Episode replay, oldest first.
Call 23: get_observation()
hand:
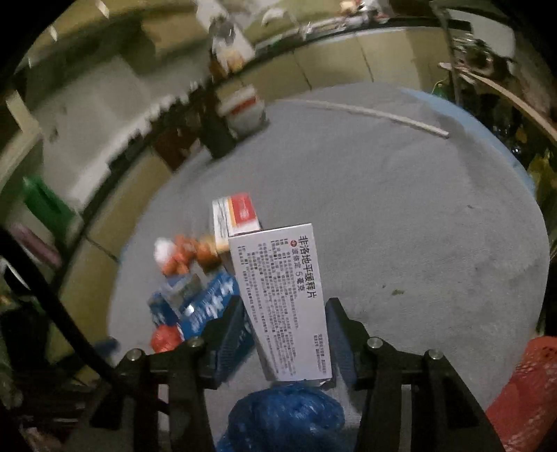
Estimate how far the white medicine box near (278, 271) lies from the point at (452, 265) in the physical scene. 14.7 centimeters
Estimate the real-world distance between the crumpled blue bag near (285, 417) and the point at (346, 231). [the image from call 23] 17.2 centimeters
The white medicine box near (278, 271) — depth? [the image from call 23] 10.5 centimeters
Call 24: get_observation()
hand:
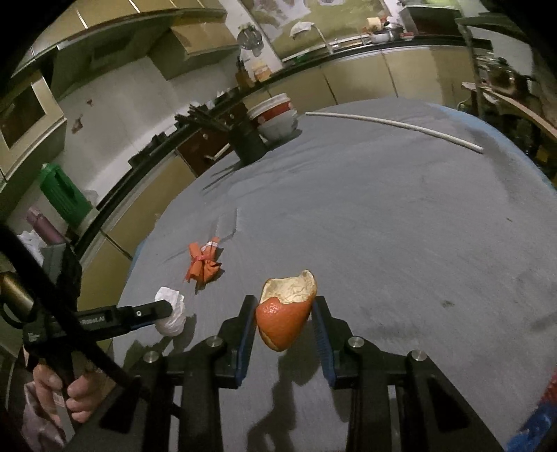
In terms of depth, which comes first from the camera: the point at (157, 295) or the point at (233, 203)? the point at (157, 295)
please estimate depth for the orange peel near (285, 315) 10.7 centimeters
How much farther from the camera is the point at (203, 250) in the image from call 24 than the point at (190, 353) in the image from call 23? 22.1 centimeters
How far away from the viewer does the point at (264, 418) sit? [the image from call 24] 12.7 centimeters
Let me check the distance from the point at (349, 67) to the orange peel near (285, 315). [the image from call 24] 149.2 centimeters
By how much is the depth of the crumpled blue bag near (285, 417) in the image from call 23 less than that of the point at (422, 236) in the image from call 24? 8.3 centimeters
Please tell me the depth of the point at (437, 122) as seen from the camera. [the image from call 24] 26.7 centimeters
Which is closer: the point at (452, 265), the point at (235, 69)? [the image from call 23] the point at (452, 265)
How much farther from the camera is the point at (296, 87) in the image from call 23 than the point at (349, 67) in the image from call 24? 21.7 centimeters
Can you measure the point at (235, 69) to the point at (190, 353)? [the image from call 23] 218.4 centimeters
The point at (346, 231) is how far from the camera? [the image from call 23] 20.7 centimeters
